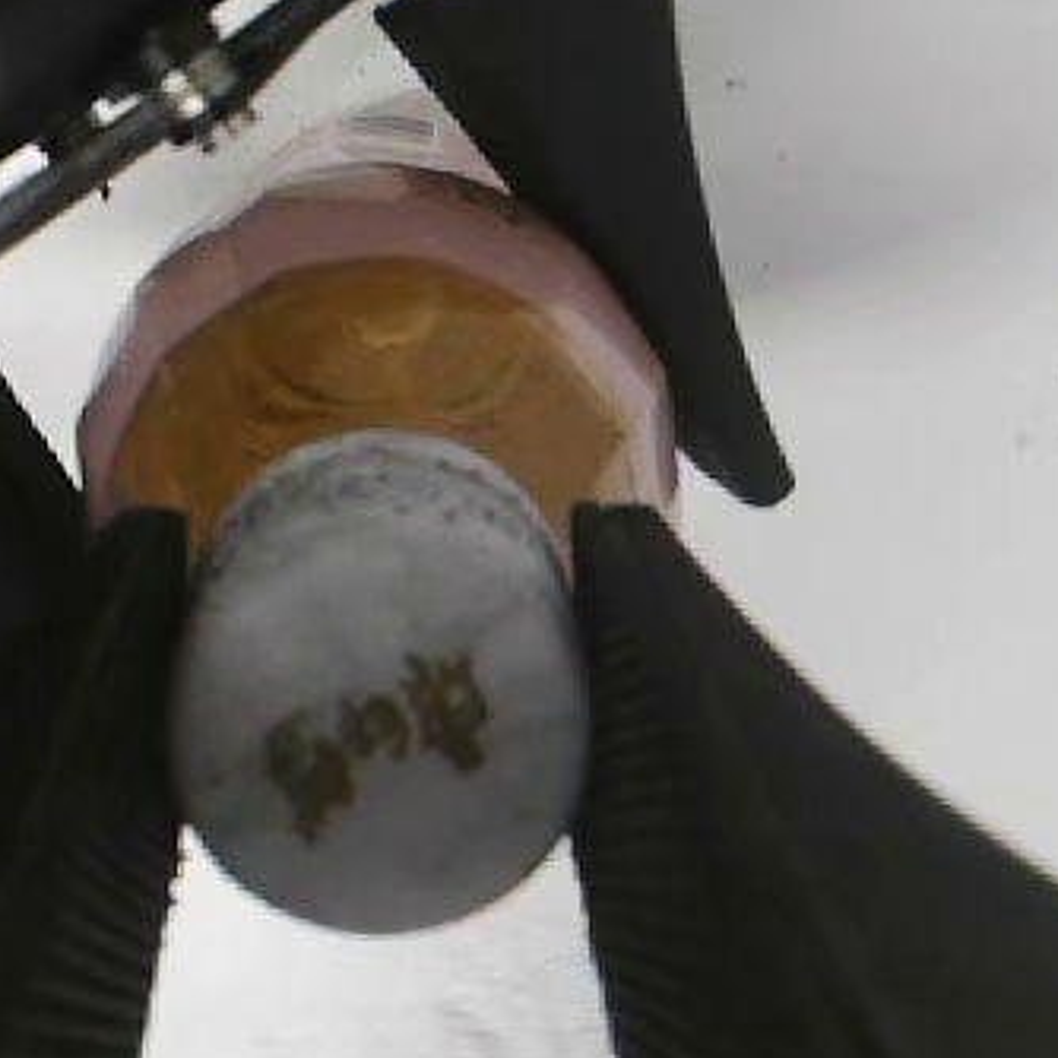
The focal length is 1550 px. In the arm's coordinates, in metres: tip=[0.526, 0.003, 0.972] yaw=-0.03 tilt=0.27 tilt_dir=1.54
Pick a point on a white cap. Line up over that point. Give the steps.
White cap: at (378, 682)
Going straight down, the gripper lands at: (385, 632)
Error right in the picture ≈ -0.001 m
Error up in the picture ≈ 0.005 m (measured parallel to the ground, though from here the point appears below the landing spot)
Picture right, in the arm's axes = (cos(yaw), sin(yaw)) = (cos(-0.03), sin(-0.03)) = (1.000, -0.030)
Picture up, in the arm's axes = (-sin(yaw), cos(yaw)) = (0.030, 1.000)
Move = error right · picture right + error up · picture up = -0.001 · (1.000, -0.030) + 0.005 · (0.030, 1.000) = (-0.001, 0.005) m
New position = tip + move = (0.526, 0.003) + (-0.001, 0.005) = (0.525, 0.008) m
Length of the move = √((-0.001)² + 0.005²) = 0.005 m
Already lined up (within 0.02 m)? 0.005 < 0.02, so yes
